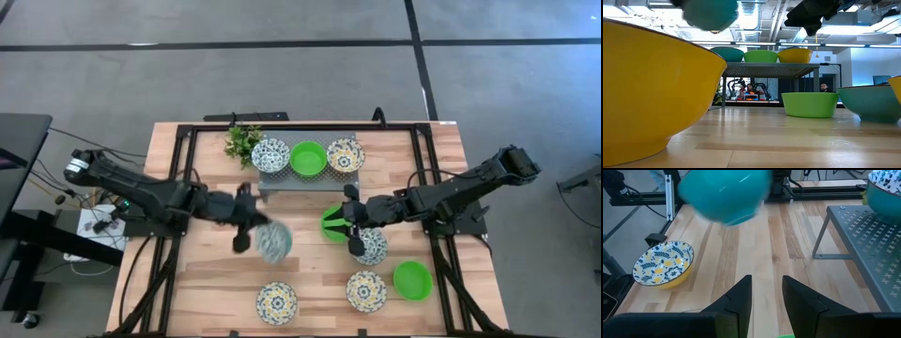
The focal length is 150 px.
From the wrist camera view, how far is the perforated stand at (863,240) from the fingertips in centimeters?
Answer:
Around 18.9 centimetres to the perforated stand at (863,240).
